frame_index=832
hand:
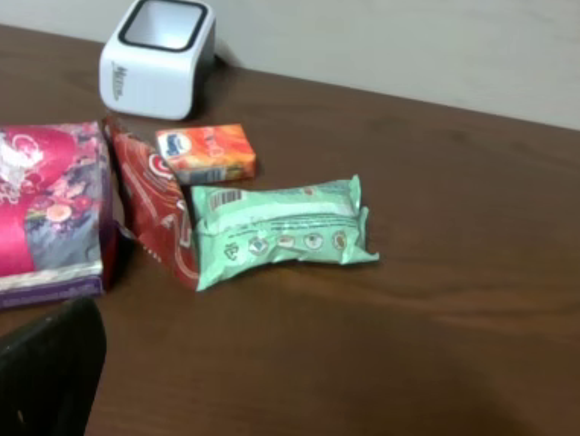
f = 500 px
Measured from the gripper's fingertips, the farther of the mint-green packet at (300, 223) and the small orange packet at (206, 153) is the small orange packet.
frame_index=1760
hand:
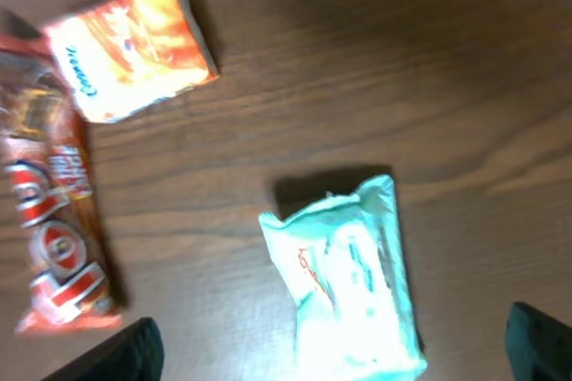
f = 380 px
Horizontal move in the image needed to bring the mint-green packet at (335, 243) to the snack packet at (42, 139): left.
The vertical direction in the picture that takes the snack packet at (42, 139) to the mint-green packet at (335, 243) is down.
